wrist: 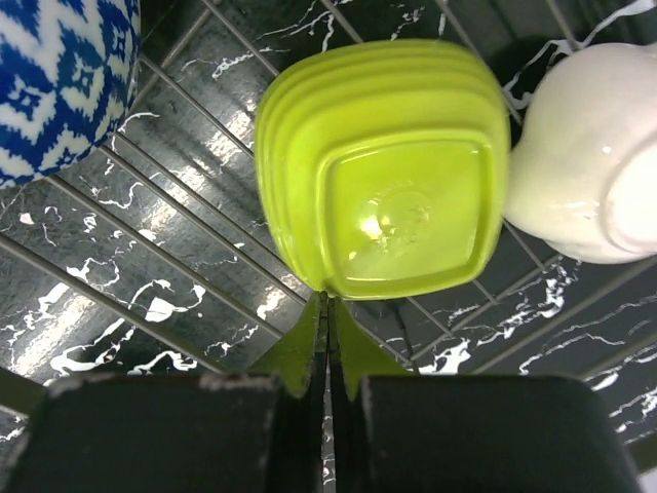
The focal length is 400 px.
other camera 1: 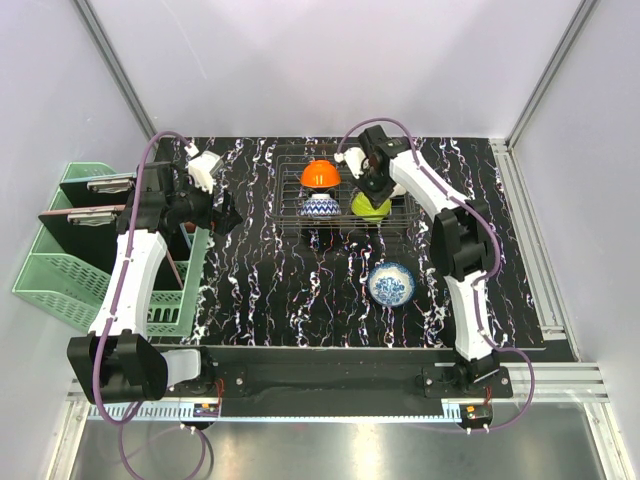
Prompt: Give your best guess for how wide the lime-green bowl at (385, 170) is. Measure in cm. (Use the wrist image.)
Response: 8.9 cm

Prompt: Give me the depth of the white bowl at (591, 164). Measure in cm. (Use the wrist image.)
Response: 14.2 cm

